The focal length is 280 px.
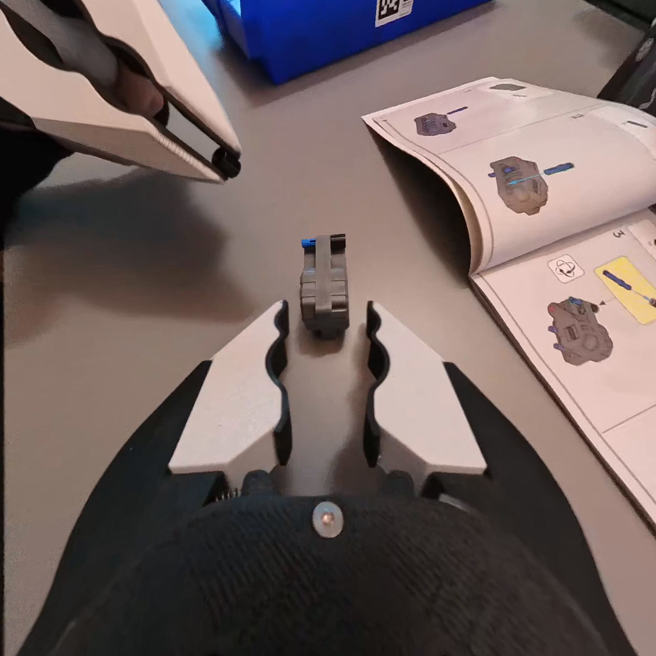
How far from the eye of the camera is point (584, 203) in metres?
0.151

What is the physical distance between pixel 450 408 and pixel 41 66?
0.171 m

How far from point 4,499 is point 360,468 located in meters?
0.192

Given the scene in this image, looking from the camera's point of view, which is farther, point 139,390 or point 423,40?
point 423,40

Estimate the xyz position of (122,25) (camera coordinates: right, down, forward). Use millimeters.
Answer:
(-65, -96, 88)

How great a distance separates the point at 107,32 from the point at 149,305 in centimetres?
13.4

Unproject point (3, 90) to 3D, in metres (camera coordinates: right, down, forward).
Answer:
(-0.111, -0.082, 0.094)

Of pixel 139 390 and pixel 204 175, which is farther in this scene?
pixel 139 390

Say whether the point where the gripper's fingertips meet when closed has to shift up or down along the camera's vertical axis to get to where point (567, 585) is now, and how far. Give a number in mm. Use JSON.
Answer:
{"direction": "down", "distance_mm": 57}

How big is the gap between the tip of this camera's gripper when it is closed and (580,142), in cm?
17.2

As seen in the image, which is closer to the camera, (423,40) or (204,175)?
(204,175)

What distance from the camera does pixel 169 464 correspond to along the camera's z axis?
6.2cm

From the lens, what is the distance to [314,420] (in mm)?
150

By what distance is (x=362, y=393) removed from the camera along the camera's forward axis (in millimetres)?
153

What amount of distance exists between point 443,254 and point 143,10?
0.173 metres

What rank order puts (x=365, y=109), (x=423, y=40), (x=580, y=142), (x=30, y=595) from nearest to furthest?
1. (x=30, y=595)
2. (x=580, y=142)
3. (x=365, y=109)
4. (x=423, y=40)

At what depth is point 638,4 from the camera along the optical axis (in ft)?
0.881

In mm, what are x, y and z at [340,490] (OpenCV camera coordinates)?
(6, 80, 137)

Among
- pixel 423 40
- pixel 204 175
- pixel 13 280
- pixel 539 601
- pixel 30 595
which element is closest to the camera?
pixel 539 601

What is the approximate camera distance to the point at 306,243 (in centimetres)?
14.7

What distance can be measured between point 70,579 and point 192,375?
0.048 metres

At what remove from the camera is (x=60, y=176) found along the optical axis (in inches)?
9.44

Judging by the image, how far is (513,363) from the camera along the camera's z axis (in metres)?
0.153

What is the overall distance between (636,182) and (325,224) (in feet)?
0.585

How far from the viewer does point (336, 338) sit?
0.166 metres

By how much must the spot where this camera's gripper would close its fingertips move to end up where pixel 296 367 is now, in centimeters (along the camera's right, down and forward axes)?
(-1.9, 3.8, 0.9)

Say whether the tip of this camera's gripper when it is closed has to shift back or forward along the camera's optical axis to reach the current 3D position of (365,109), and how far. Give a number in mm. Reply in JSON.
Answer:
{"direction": "forward", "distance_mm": 89}
